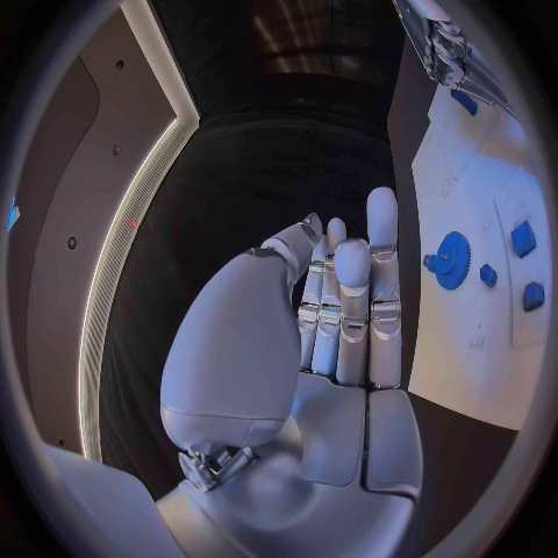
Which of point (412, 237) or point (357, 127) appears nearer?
point (412, 237)

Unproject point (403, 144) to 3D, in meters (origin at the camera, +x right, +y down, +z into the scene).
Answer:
(0.336, -0.299, 0.293)

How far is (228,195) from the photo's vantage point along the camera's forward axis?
0.787 metres

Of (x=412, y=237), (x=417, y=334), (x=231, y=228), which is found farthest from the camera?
(x=231, y=228)

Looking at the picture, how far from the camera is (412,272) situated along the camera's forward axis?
244 millimetres

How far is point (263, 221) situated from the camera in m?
0.706

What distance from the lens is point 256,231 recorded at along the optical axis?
0.700m

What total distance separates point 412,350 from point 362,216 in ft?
1.807

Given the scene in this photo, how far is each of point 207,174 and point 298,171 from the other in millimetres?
581

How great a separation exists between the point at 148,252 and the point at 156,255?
0.103m

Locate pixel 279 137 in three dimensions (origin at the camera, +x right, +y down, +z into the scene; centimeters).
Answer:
(-0.8, -71.4, 83.7)

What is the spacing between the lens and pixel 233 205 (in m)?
0.764

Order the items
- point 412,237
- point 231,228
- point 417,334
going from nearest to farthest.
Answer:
point 417,334, point 412,237, point 231,228

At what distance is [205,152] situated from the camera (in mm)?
949

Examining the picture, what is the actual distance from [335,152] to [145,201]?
136.4 cm

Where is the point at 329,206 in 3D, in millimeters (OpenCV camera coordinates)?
(219, -270, 667)

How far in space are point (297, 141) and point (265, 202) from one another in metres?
0.409

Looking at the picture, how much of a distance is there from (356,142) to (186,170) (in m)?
1.160

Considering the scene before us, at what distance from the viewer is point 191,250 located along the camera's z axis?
745 millimetres

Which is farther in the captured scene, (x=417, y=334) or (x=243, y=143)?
(x=243, y=143)

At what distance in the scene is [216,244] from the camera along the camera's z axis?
72.3 cm

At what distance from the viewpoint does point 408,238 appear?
0.270 meters

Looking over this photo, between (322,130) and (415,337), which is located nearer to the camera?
(415,337)
